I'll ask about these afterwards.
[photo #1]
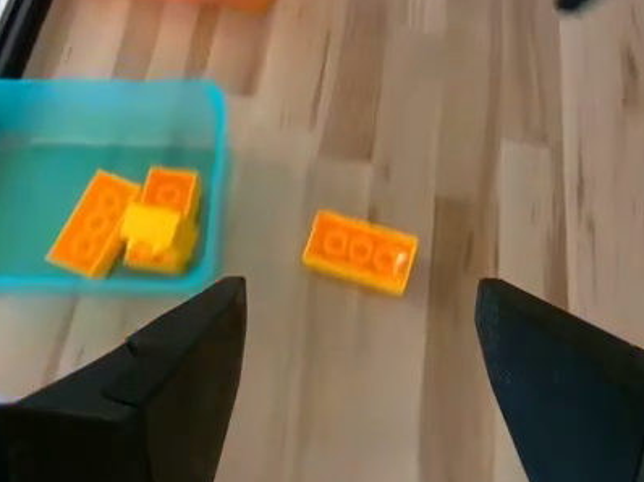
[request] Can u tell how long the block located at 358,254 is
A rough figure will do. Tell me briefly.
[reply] 0.07 m or so.
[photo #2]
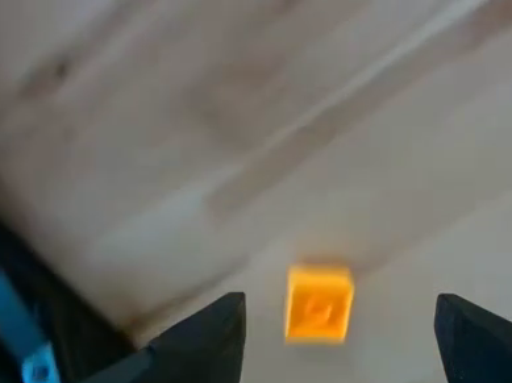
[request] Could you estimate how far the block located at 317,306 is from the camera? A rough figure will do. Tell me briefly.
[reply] Looks like 0.22 m.
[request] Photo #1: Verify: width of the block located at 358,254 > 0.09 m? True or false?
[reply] False
